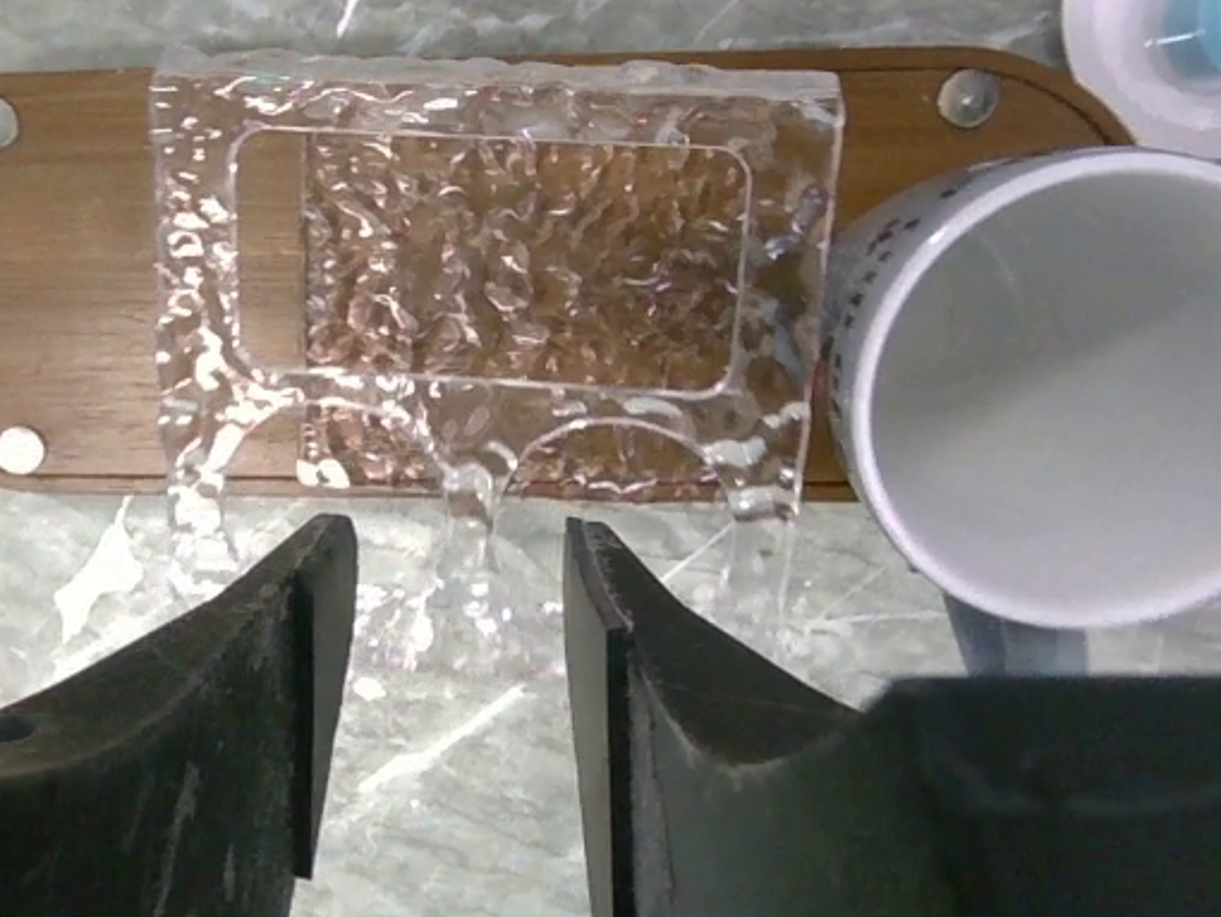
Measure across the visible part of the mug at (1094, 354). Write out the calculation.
Physical size ≈ 6.9 cm
Endpoints: (1066, 154), (1133, 621)
Size in the image = √((1133 − 1066)² + (621 − 154)²) = 472 px
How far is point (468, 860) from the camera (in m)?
0.302
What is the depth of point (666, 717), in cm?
7.2
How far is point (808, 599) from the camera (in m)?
0.274
